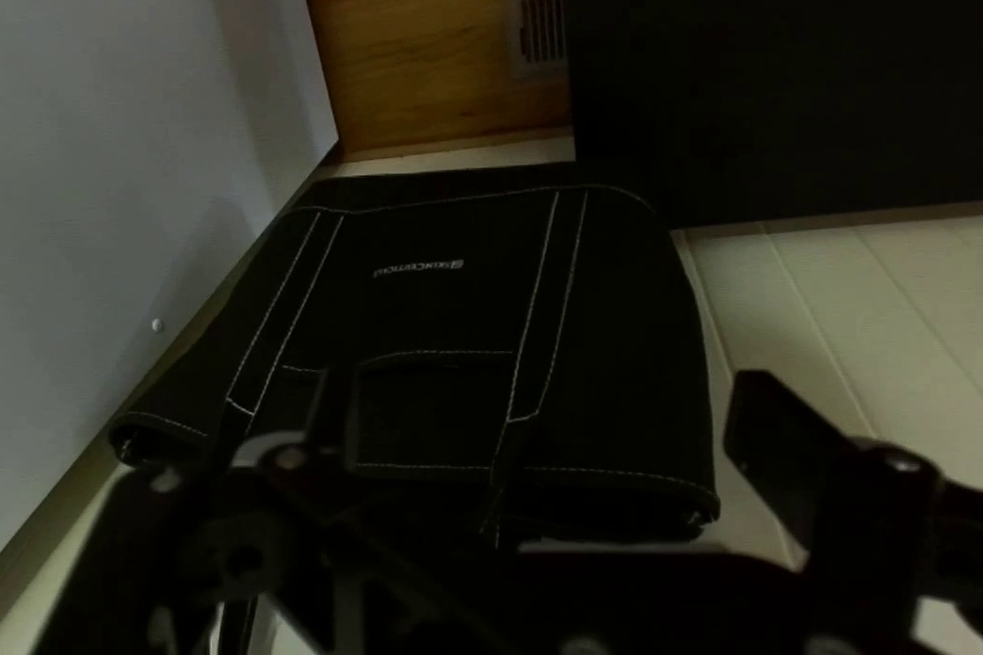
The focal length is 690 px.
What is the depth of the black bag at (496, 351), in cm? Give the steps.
Actual size ~ 40.5 cm
Endpoints: (188, 351), (703, 351)
Size in the image = 703 - 188 = 515 px
Distance from the camera = focal length * actual size / size in the image = 690 * 40.5 / 515 = 54.3 cm
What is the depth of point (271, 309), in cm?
59.1
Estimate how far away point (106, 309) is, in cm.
60.8
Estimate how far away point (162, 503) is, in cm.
10.1
